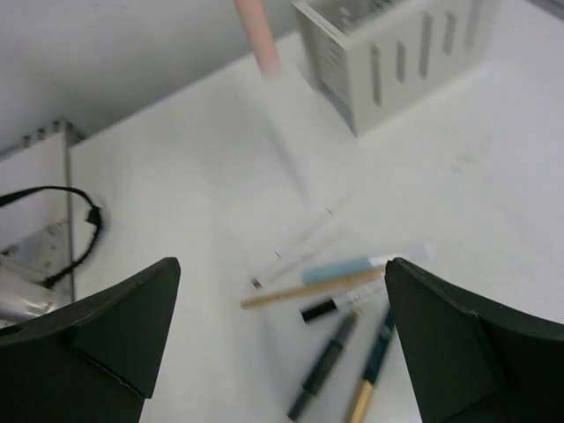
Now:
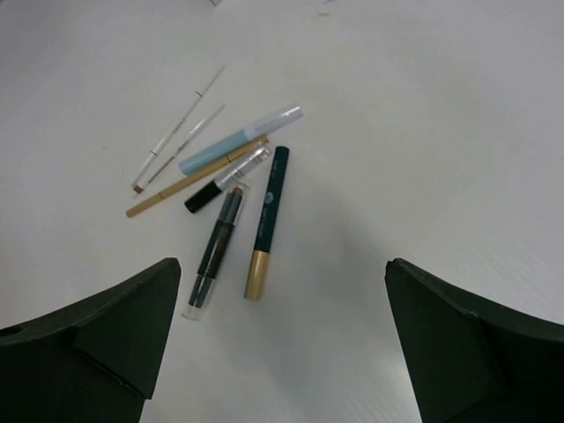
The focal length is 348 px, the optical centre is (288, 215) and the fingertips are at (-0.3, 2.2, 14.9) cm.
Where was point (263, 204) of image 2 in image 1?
[378, 336]
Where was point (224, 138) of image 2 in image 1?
[348, 260]
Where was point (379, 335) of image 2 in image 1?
out of view
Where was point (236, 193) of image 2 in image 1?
[351, 316]
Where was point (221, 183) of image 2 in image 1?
[338, 302]
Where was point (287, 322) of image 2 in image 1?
out of view
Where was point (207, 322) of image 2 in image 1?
out of view
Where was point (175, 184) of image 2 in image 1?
[293, 290]
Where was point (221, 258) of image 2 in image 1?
[325, 376]
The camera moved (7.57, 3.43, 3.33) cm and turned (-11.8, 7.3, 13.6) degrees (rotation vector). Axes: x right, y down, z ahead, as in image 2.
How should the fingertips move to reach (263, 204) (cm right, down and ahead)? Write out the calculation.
Match in image 1: (378, 336)
Lens distortion: small
Without the rotation = (378, 336) rotated by (11.8, -7.3, -13.6) degrees = (345, 241)
Parallax in x = 345 − 263 = 82 px
Pixels from centre = 345 − 288 = 57 px
Depth = (focal length × move right − pixels from centre × move ahead) / parallax = (348 × 7.57 − 57 × 3.33) / 82 = (2634.36 − 189.81) / 82 = 2444.55 / 82 = 29.8 cm
Right of the camera = (x − centre x) × depth / focal length = (263 − 288) × 29.8 / 348 = -2.1 cm
Down from the camera = (y − centre y) × depth / focal length = (204 − 215) × 29.8 / 348 = -0.9 cm
From the fingertips = (right, down, depth) − fingertips = (-2.1, -0.9, 29.8) − (-0.3, 2.2, 14.9) = (-1.8, -3.1, 14.9) cm
Between the fingers? no
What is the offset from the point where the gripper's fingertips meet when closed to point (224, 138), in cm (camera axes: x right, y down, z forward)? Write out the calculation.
Match in image 1: (348, 260)
Lens distortion: small
Without the rotation = (348, 260) rotated by (11.8, -7.3, -13.6) degrees = (304, 179)
Parallax in x = 304 − 224 = 80 px
Pixels from centre = 304 − 288 = 16 px
Depth = (focal length × move right − pixels from centre × move ahead) / parallax = (348 × 7.57 − 16 × 3.33) / 80 = (2634.36 − 53.28) / 80 = 2581.08 / 80 = 32.3 cm
Right of the camera = (x − centre x) × depth / focal length = (224 − 288) × 32.3 / 348 = -5.9 cm
Down from the camera = (y − centre y) × depth / focal length = (138 − 215) × 32.3 / 348 = -7.1 cm
From the fingertips = (right, down, depth) − fingertips = (-5.9, -7.1, 32.3) − (-0.3, 2.2, 14.9) = (-5.6, -9.3, 17.4) cm
Between the fingers? no
